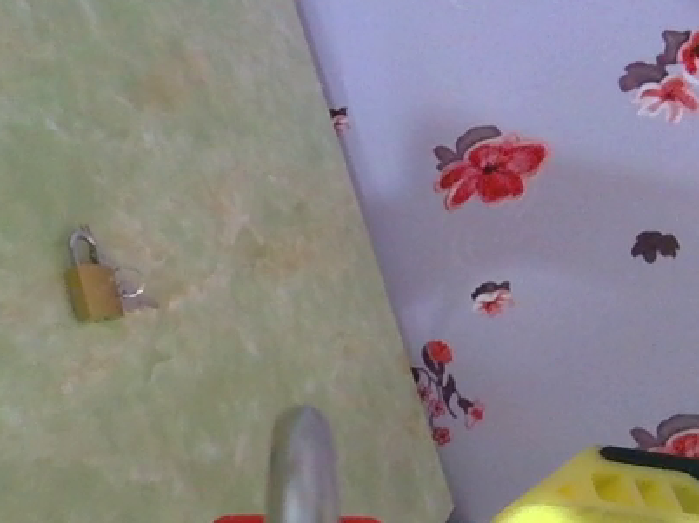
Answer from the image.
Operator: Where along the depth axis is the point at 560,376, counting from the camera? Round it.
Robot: 73 centimetres
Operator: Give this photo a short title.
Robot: Padlock on a green surface
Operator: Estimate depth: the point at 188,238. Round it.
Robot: 40 centimetres
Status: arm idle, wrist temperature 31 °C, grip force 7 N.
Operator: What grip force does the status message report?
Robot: 7 N
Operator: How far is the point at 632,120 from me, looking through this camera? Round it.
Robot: 72 centimetres
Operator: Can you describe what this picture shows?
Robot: A small brass padlock with a key ring lies on a mottled green surface beside a pale fabric or sheet with red flowers, with a rounded grey metal part and a yellow object at the bottom edge.
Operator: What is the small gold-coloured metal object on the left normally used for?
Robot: Locking things shut
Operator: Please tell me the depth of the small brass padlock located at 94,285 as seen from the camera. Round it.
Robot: 30 centimetres
